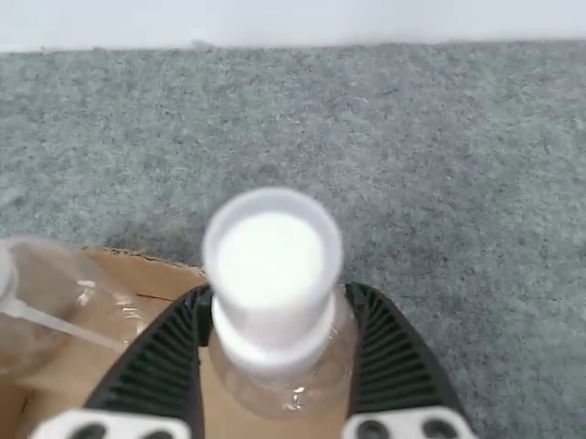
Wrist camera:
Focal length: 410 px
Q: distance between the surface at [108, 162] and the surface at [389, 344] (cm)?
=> approx. 22.1 centimeters
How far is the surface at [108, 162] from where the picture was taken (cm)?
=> approx. 25.7 centimeters
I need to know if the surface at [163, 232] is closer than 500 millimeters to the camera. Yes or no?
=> yes
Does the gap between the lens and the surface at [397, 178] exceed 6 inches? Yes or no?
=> yes
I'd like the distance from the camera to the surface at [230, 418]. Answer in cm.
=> approx. 18.6 centimeters
